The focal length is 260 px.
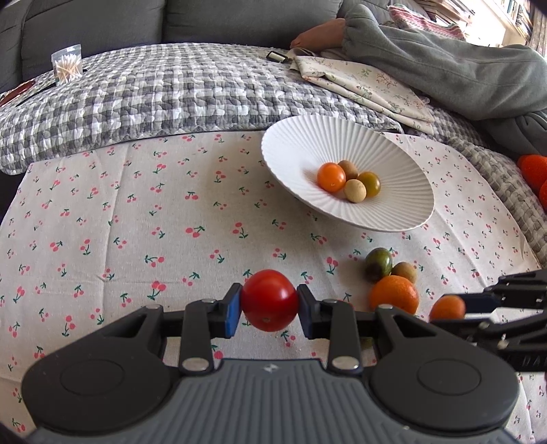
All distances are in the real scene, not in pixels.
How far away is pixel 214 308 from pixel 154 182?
0.212 m

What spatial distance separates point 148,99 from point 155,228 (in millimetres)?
211

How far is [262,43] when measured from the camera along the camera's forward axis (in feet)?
2.128

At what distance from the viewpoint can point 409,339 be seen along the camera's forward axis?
0.212 feet

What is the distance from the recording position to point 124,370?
0.165ft

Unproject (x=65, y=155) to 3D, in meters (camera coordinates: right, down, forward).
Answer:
(-0.305, -0.110, 0.276)

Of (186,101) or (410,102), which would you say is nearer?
(186,101)

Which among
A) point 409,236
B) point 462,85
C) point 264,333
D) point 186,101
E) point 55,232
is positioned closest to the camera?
point 264,333

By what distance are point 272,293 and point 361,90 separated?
43.5 cm

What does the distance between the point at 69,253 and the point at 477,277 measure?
1.503 feet

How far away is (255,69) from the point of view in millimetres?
411

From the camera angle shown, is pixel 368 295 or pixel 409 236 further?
pixel 409 236

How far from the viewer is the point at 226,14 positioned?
1.845ft

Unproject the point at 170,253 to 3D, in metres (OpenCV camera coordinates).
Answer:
(-0.088, 0.021, 0.213)

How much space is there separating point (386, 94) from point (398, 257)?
42.6cm

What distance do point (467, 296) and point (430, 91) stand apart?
561mm

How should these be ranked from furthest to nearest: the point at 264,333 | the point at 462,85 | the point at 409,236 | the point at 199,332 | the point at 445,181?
the point at 462,85
the point at 445,181
the point at 409,236
the point at 264,333
the point at 199,332

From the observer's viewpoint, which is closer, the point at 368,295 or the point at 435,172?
the point at 368,295

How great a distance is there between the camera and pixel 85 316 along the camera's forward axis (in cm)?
15.8

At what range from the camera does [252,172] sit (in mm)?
294

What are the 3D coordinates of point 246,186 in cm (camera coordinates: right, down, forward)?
(-2.6, -4.7, 27.6)

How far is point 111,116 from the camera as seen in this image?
0.934 ft

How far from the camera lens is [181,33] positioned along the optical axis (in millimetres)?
585
